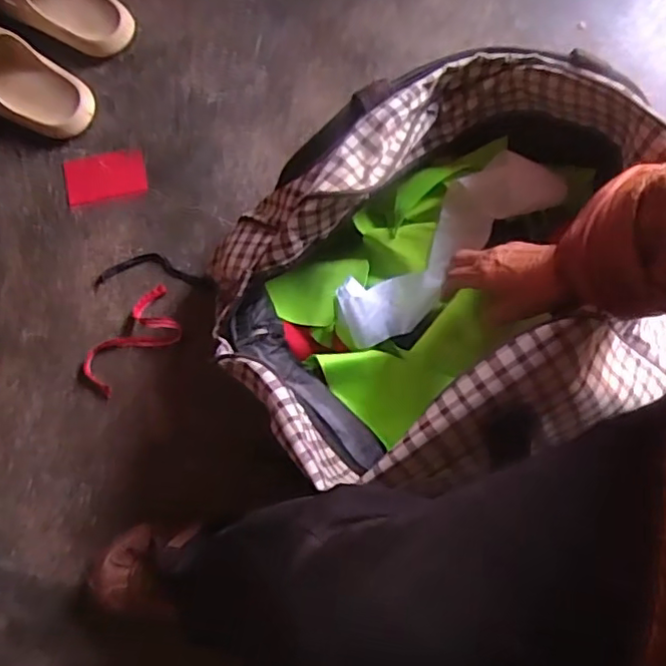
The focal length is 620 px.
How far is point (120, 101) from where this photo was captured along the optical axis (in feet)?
2.60

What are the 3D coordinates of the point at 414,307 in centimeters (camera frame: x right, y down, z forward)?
(8.6, -2.7, 64.4)

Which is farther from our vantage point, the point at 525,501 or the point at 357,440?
the point at 357,440

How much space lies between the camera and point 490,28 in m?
0.80

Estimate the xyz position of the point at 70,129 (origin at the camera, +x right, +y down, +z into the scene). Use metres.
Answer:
(-0.329, -0.254, 0.771)

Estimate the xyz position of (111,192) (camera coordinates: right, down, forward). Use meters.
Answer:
(-0.278, -0.177, 0.773)

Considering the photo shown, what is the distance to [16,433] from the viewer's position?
70.3 cm

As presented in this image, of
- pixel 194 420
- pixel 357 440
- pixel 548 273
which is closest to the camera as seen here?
pixel 548 273

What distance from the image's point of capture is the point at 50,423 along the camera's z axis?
0.71 metres

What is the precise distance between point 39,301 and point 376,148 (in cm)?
45.2

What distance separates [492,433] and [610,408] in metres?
0.11

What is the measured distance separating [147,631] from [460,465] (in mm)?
389

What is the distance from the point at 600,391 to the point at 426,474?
0.16m

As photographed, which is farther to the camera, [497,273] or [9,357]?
[9,357]

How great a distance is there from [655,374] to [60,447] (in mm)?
623

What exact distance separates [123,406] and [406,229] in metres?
0.38

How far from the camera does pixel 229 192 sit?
762 mm

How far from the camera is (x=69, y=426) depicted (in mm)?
705

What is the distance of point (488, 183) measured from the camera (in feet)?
2.08

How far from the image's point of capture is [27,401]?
708mm

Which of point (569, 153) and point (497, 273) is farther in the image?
point (569, 153)

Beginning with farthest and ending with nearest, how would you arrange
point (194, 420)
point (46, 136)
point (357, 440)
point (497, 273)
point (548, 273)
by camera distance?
point (46, 136), point (194, 420), point (357, 440), point (497, 273), point (548, 273)

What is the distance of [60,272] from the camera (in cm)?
74.8
